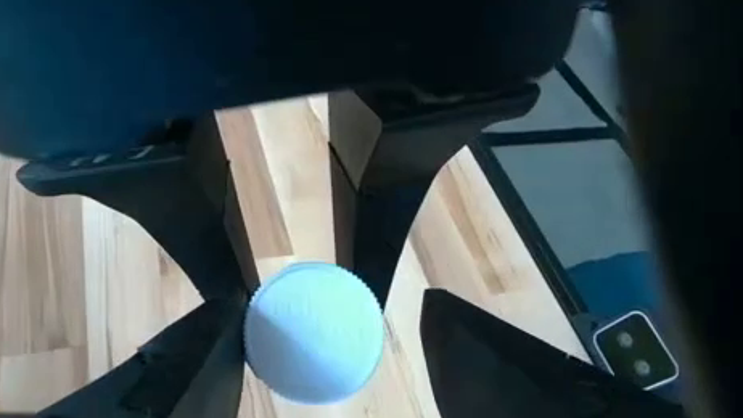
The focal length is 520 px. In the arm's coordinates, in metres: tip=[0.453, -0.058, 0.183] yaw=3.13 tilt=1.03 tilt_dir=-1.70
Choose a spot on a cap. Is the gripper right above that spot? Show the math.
Cap: at (312, 333)
Where the gripper would land: (344, 313)
Error right in the image: about -0.009 m
Error up in the image: about -0.009 m
Image right, in the arm's axes = (cos(yaw), sin(yaw)) = (cos(3.13), sin(3.13)) = (-1.000, 0.012)
Image up, in the arm's axes = (-sin(yaw), cos(yaw)) = (-0.012, -1.000)
Move = error right * image right + error up * image up = -0.009 * (-1.000, 0.012) + (-0.009) * (-0.012, -1.000) = (0.009, 0.009) m
New position = tip + move = (0.453, -0.058) + (0.009, 0.009) = (0.462, -0.049) m
Distance to move = sqrt(0.009^2 + 0.009^2) = 0.013 m
Lined up (within 0.02 m)? 0.013 < 0.02, so yes
